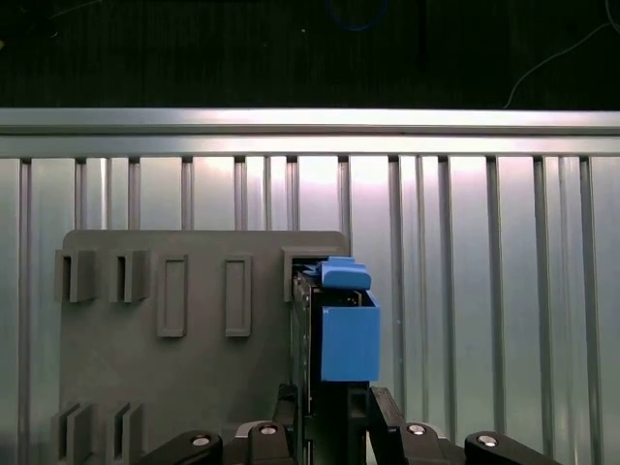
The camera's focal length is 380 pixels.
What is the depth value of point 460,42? Point 460,42 sits 43.9 in from the camera.
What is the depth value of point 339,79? Point 339,79 sits 42.5 in from the camera.
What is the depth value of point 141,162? Point 141,162 sits 11.2 in from the camera.
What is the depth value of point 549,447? Point 549,447 sits 11.8 in from the camera.
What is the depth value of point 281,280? Point 281,280 sits 11.1 in from the camera.
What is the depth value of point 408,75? Point 408,75 sits 43.2 in from the camera.
